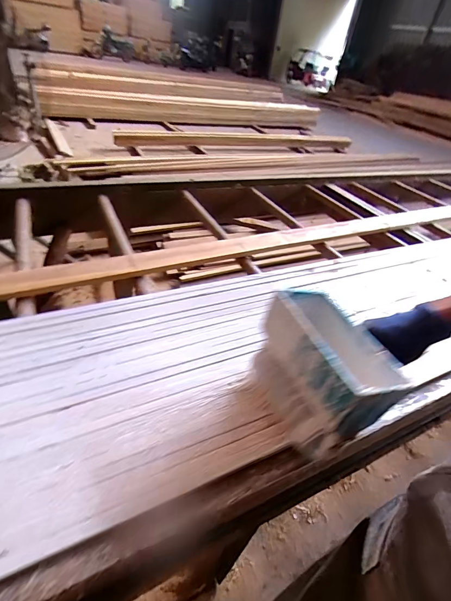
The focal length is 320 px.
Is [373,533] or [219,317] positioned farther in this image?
[219,317]

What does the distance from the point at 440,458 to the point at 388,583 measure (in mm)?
1272

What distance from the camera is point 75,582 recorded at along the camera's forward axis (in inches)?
12.51

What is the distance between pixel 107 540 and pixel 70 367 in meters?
0.244

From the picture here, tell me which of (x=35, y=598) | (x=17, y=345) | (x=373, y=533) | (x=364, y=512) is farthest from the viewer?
(x=364, y=512)

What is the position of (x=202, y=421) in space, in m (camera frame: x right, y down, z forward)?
(-0.032, 0.172, 0.456)

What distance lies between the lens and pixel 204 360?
54.1 centimetres

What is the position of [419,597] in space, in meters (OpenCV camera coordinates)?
(0.185, 0.282, 0.305)

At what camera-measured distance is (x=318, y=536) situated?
1.130 m

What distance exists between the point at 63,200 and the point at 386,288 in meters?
1.038

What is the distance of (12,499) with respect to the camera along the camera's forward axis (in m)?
0.355

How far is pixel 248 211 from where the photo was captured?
1342 mm

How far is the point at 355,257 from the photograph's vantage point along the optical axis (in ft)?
2.971

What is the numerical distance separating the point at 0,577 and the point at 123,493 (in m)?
0.124

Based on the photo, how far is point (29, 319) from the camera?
1.833ft

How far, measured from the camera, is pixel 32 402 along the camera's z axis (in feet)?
1.462

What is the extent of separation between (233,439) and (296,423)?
89 mm

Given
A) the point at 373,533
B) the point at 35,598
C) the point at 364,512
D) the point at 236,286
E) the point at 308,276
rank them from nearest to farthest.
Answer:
the point at 35,598 < the point at 373,533 < the point at 236,286 < the point at 308,276 < the point at 364,512

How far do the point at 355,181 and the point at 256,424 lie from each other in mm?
1502

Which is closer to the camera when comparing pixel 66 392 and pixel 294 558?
pixel 66 392

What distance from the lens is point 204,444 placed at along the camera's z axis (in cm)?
43.0

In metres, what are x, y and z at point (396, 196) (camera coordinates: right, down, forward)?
(1.012, -0.614, 1.896)

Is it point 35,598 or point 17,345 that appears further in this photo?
point 17,345
